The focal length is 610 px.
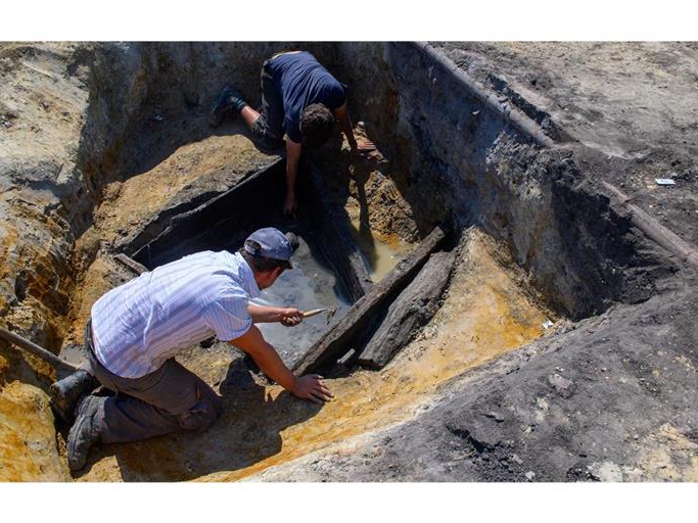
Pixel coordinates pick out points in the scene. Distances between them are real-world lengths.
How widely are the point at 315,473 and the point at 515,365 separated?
1474 mm

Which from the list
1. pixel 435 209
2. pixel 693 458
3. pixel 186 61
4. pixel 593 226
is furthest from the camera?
pixel 186 61

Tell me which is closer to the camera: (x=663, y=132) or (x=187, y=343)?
(x=187, y=343)

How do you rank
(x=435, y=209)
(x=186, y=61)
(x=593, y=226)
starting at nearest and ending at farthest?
(x=593, y=226), (x=435, y=209), (x=186, y=61)

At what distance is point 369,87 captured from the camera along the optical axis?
7.00 m

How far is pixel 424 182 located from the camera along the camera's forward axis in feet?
20.5

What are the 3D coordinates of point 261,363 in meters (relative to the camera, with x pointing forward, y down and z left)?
(3.89, 0.65, 0.56)

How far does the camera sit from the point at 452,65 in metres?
5.56

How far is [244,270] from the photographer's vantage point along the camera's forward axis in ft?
12.2

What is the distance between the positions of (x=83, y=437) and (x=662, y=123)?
4.87 meters

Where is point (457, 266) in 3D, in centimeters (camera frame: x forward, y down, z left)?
(526, 4, -94)

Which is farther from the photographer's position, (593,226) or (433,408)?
(593,226)

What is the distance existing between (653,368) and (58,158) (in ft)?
16.9

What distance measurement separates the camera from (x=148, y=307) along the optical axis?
3609 millimetres

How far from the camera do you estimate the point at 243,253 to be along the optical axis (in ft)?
12.6

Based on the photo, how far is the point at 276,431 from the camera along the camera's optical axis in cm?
411

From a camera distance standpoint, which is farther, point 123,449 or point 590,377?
point 123,449

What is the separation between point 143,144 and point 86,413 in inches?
148

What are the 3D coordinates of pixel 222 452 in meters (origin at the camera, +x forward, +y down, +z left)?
(4.07, 1.27, 0.85)

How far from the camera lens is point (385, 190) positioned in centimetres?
666

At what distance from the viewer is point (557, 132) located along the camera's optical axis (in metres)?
4.68

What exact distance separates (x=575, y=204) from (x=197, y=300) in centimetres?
272

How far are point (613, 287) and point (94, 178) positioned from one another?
495cm
